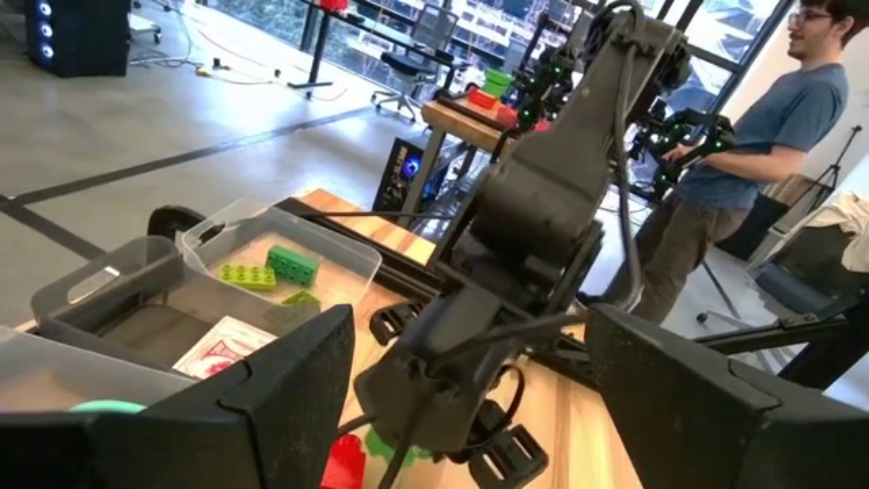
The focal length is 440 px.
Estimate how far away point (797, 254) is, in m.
2.701
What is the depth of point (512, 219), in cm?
24.0
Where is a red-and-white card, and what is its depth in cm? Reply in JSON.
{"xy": [234, 338], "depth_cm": 41.4}
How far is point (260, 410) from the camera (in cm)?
6.0
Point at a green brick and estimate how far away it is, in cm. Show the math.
Pixel: (293, 266)
Endpoints: (268, 256), (315, 276)
Size in pixels = √((315 - 268)² + (276 - 256)²) = 51 px
Real size ≈ 6.5 cm
Depth = focal length · real size / size in pixels = 440 · 6.5 / 51 = 56.1 cm
